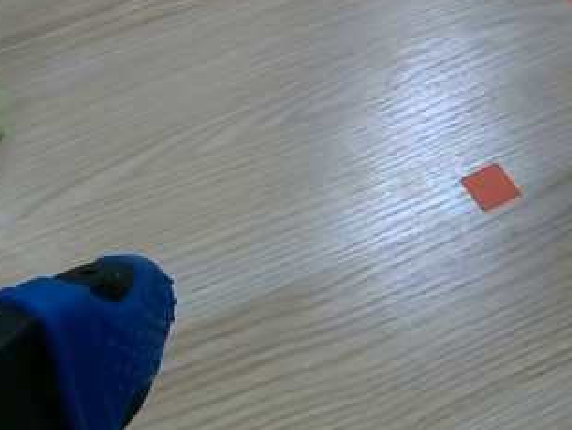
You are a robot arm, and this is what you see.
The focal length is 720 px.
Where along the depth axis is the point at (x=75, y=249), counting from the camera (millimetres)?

321 mm.

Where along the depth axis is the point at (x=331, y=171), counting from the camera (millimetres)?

325 mm.

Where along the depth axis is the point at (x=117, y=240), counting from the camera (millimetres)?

321 mm.

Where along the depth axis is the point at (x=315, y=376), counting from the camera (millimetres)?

283 mm.

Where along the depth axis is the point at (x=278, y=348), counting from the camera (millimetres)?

290 mm.

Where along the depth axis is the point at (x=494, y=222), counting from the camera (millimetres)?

305 mm.

